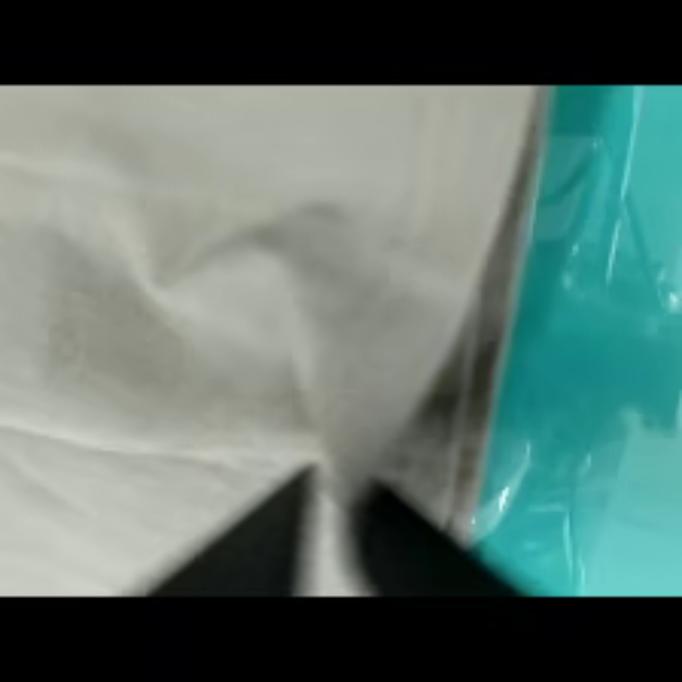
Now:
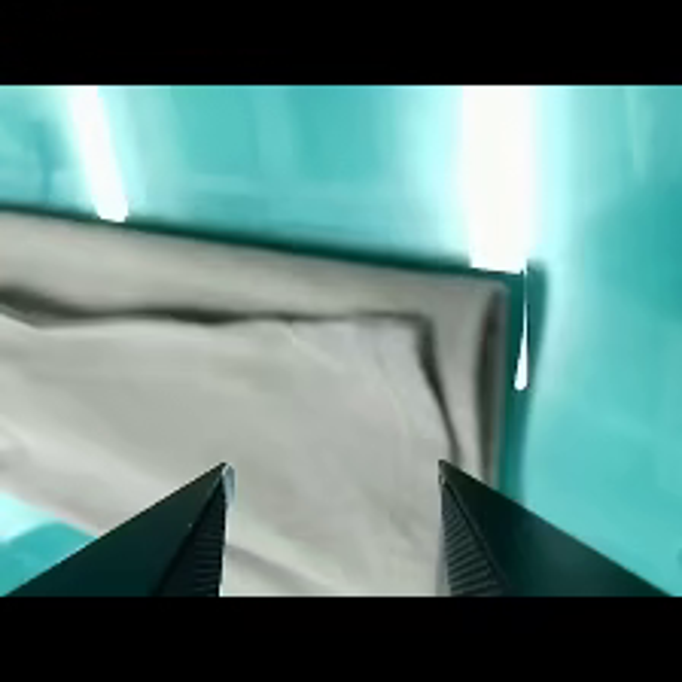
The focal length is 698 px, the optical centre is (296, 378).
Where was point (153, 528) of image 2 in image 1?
on the gripper
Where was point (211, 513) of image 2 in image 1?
on the gripper
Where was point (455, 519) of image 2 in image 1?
on the gripper
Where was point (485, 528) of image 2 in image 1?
on the gripper
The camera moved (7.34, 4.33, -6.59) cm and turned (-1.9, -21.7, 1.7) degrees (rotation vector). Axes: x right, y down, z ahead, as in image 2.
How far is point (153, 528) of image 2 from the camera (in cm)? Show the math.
Match in image 1: it moves with the camera, so can't triangulate
Depth ≈ 12.9 cm
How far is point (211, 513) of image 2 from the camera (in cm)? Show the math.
Match in image 1: it moves with the camera, so can't triangulate
Depth ≈ 14.8 cm
